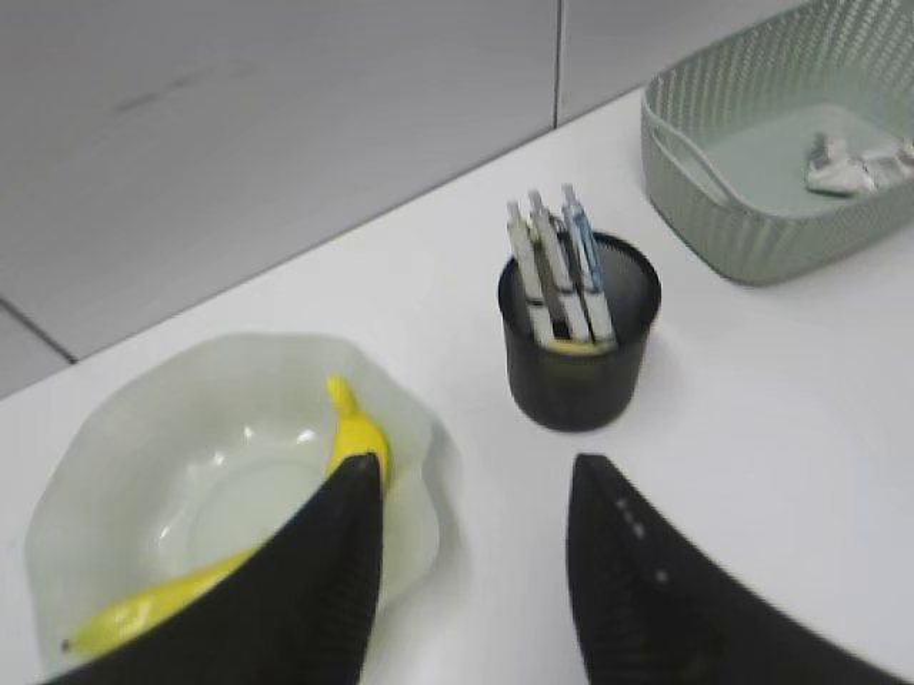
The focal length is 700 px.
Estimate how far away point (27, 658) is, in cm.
38.3
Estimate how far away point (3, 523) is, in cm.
42.6
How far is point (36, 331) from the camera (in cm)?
44.0
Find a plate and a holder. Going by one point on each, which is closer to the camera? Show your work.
Plate: pixel (186, 414), depth: about 41.2 cm
Holder: pixel (579, 358), depth: about 33.1 cm
Comparison: 33.1 < 41.2
Closer: holder
